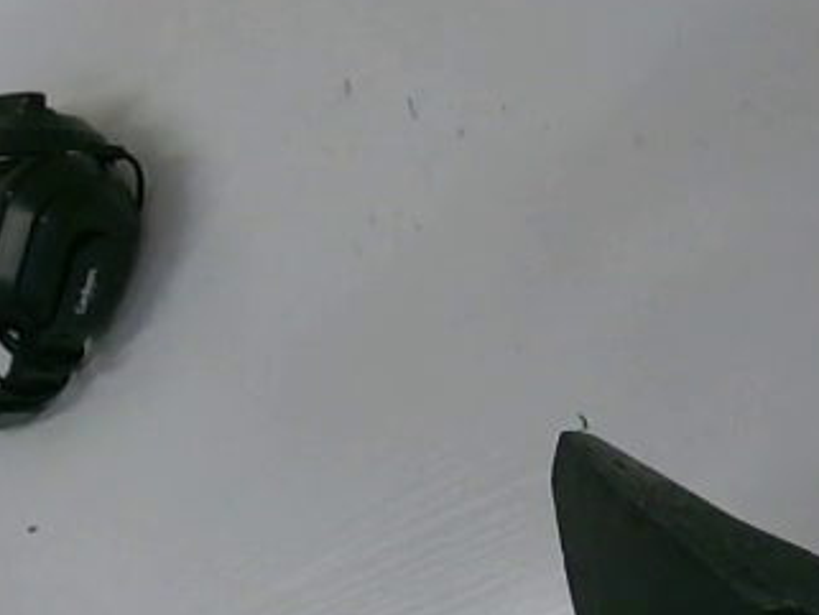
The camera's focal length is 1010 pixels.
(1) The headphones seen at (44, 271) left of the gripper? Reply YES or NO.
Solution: YES
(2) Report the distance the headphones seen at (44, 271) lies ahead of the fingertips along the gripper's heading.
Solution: 224 millimetres
